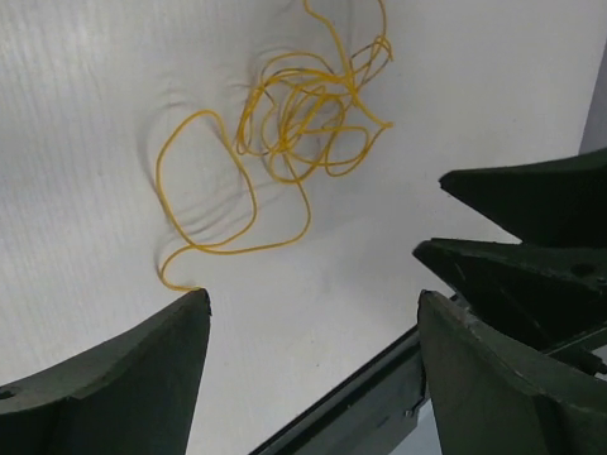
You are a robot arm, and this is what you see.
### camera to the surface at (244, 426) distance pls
366 millimeters

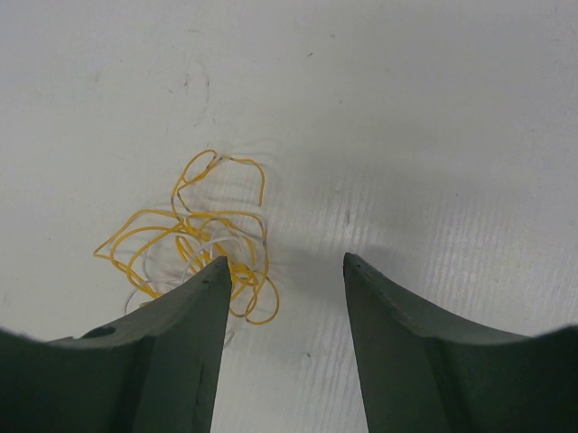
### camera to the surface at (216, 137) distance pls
227 millimeters

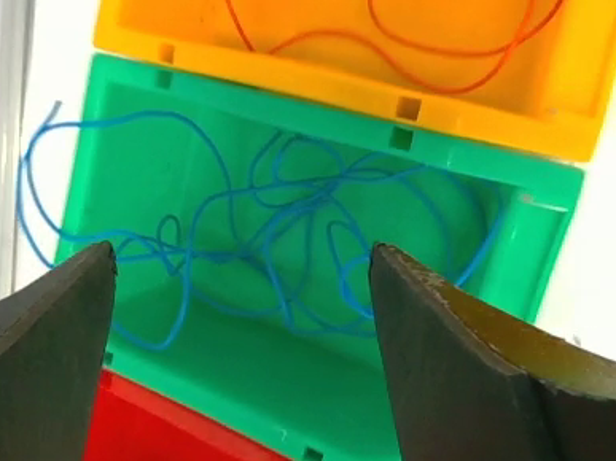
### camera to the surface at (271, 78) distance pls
205 millimeters

